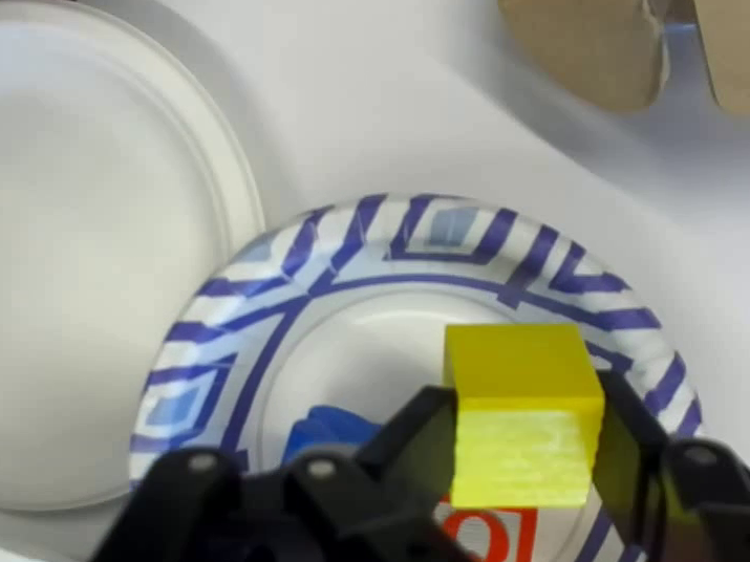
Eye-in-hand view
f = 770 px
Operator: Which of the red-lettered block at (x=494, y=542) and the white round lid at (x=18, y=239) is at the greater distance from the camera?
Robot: white round lid
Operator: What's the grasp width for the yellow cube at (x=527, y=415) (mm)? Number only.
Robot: 29
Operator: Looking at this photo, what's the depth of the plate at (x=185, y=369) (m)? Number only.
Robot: 0.202
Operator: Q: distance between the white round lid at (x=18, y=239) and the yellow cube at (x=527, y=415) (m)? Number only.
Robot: 0.174
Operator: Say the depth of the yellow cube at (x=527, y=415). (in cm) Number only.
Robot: 15.2
